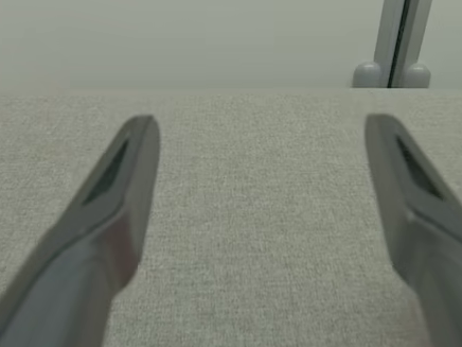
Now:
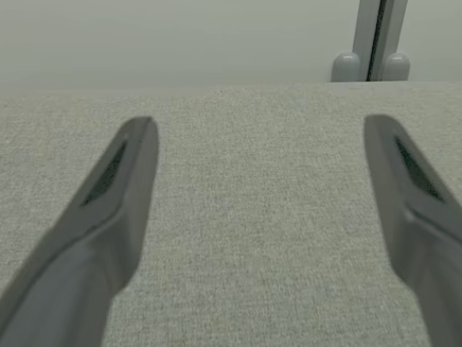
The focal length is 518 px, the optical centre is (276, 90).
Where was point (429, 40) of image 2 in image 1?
[450, 52]
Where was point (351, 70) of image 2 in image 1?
[372, 78]
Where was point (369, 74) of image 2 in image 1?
[390, 82]
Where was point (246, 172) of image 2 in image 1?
[271, 167]
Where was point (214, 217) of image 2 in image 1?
[241, 206]
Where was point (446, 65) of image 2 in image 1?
out of view
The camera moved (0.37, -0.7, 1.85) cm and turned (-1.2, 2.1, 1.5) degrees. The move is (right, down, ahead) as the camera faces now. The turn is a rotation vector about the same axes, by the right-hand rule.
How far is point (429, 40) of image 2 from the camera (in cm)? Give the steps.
Same point in image 1: (450, 52)
Lens distortion: small
With the camera's turn undone = (450, 52) rotated by (1.2, -2.1, -1.5) degrees = (428, 37)
Shift in y = 37 - 40 = -3 px, too small to triangulate
Depth ≈ 77.0 cm
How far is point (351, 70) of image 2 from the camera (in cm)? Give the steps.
Same point in image 1: (372, 78)
Lens distortion: small
With the camera's turn undone = (372, 78) rotated by (1.2, -2.1, -1.5) degrees = (352, 65)
Shift in y = 65 - 70 = -5 px, too small to triangulate
Depth ≈ 76.5 cm
